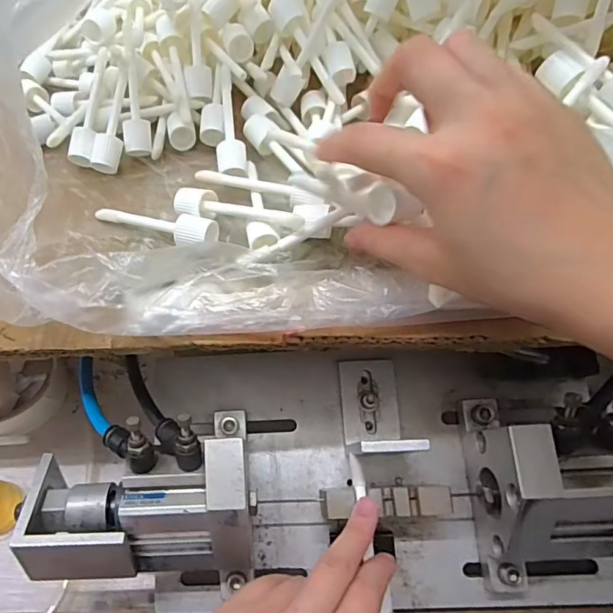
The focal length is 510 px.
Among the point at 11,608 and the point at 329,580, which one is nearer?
the point at 329,580

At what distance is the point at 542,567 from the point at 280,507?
0.507 feet

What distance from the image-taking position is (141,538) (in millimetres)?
257

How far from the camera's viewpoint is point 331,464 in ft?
1.056

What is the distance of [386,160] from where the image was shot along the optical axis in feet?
0.703

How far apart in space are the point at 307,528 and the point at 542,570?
136mm

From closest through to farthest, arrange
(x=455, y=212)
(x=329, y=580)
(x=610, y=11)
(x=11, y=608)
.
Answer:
(x=455, y=212) < (x=329, y=580) < (x=11, y=608) < (x=610, y=11)

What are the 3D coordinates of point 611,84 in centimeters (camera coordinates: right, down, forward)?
(16.7, -12.3, 32.7)

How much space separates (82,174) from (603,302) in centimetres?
30.4

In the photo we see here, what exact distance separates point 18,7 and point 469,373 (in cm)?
32.3

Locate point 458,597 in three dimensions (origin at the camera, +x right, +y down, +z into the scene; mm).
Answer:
(86, 174, 306)

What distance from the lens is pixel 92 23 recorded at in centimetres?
35.8

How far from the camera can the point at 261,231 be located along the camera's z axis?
0.914 ft

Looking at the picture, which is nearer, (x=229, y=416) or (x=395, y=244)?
(x=395, y=244)

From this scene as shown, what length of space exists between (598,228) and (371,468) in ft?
0.638

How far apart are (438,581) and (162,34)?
39.6 centimetres

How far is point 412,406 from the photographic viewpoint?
33.8cm

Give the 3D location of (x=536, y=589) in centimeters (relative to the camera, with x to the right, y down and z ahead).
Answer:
(13.1, 16.8, 31.1)

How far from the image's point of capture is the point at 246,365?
0.338m

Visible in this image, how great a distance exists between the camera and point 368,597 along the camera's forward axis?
231mm

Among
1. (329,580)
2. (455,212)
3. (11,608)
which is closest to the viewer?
(455,212)

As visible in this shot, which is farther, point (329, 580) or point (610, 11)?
point (610, 11)

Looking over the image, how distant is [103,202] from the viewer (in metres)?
0.319
